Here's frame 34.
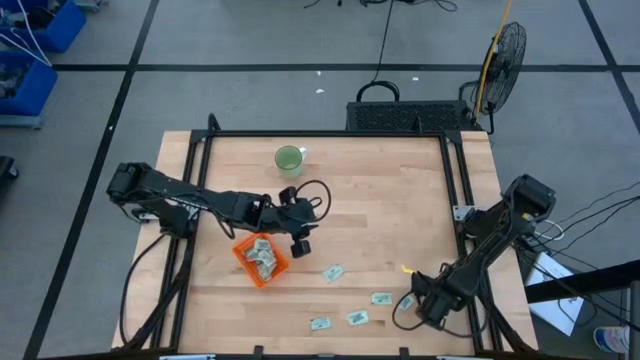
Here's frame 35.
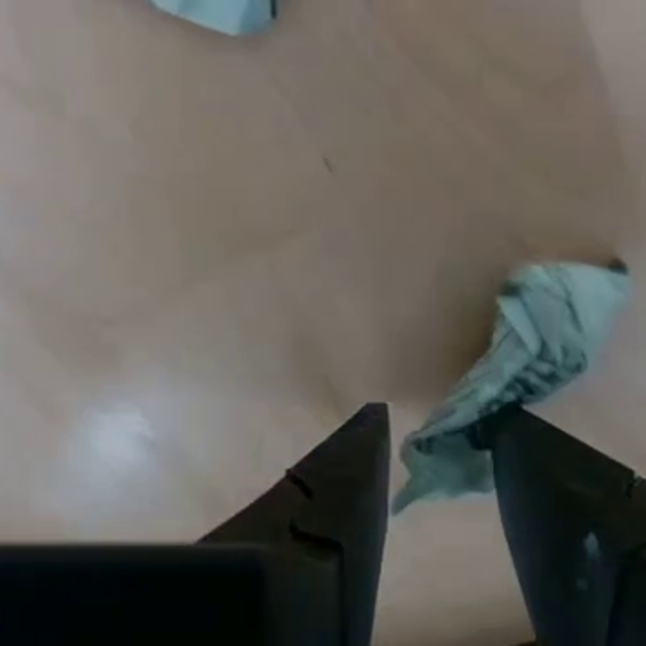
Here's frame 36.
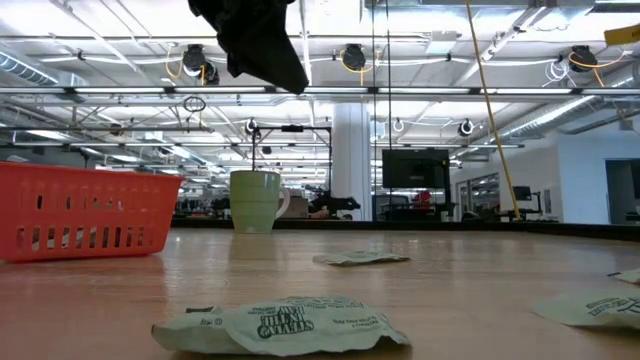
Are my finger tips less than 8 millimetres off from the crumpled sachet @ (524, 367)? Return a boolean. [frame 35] False
